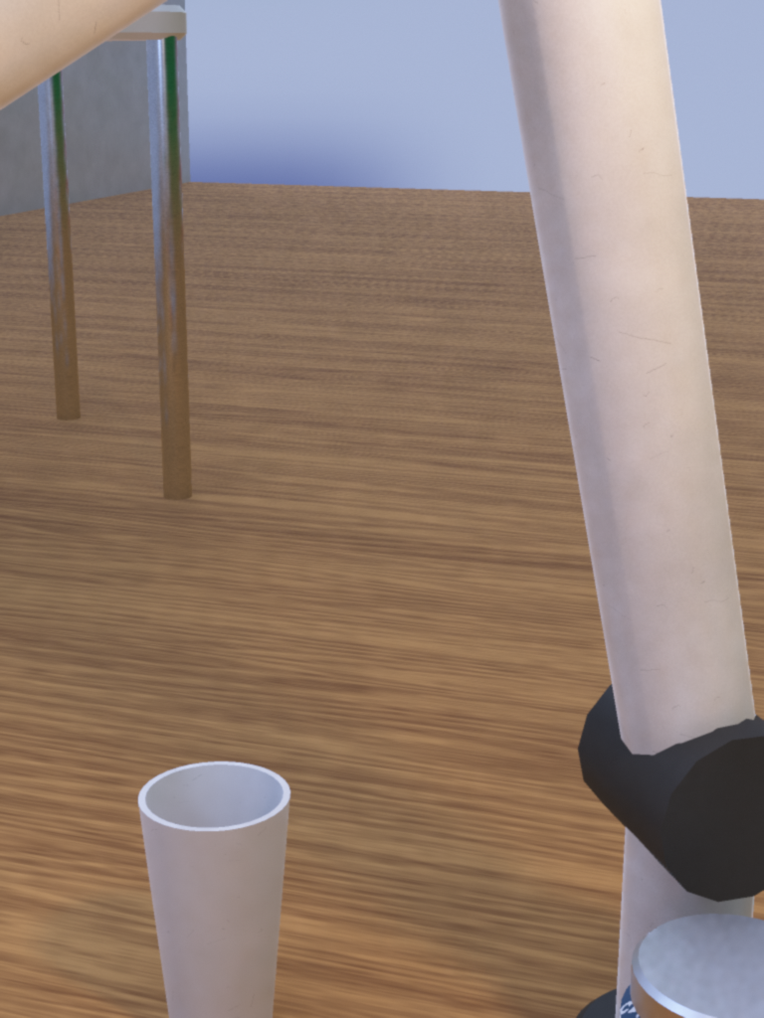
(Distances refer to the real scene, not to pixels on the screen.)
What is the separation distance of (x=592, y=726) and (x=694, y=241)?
3137 millimetres

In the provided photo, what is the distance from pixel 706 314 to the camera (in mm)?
2592

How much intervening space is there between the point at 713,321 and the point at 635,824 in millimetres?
2038

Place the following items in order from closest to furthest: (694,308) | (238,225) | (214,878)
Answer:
(694,308), (214,878), (238,225)

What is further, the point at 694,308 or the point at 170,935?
the point at 170,935

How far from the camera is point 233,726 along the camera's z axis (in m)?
1.01

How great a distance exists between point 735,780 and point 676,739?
0.03 meters

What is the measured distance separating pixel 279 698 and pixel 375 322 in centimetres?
151.9

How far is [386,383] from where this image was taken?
2048 millimetres

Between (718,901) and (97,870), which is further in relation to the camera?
(97,870)

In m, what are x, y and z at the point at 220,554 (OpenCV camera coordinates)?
(-0.141, 0.039, 1.350)

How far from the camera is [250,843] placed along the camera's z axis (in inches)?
25.38

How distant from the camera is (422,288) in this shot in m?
2.86

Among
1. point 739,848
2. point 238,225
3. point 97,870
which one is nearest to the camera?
point 739,848

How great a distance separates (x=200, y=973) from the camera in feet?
2.18

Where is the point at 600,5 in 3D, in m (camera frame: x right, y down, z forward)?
(0.067, -0.155, 0.478)

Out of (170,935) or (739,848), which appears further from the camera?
(170,935)

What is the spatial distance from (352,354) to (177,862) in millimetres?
1640

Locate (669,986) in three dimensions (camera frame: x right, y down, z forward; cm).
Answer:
(9.0, 14.9, 48.5)

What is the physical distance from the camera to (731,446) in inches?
67.86

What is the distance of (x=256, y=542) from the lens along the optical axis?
4.539 feet

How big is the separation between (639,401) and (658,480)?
1.16 inches

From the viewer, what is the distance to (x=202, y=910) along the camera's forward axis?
0.65 m
